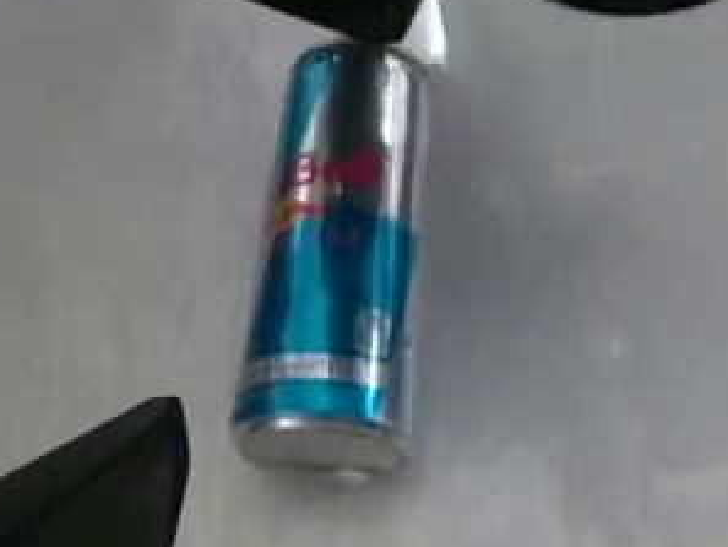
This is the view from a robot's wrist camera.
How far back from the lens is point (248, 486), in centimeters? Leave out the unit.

24.3

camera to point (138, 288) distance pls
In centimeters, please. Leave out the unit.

28.6

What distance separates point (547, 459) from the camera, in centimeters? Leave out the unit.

23.7

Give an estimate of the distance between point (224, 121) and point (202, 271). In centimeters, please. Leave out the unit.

7.1

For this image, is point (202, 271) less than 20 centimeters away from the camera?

no

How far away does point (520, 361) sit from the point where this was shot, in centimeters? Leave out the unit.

25.5

